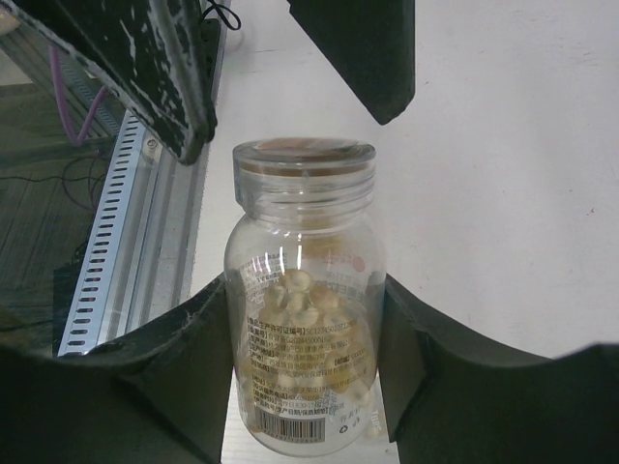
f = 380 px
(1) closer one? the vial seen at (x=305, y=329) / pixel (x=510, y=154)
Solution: vial seen at (x=305, y=329)
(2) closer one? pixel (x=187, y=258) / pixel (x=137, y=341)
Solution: pixel (x=137, y=341)
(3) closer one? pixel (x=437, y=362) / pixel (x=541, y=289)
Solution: pixel (x=437, y=362)
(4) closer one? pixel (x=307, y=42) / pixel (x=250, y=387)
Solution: pixel (x=250, y=387)
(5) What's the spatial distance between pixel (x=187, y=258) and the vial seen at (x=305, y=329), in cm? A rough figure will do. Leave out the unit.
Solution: 32
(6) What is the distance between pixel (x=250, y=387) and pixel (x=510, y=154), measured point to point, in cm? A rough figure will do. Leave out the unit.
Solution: 41
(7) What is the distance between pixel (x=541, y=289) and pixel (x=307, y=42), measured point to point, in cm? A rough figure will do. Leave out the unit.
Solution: 43
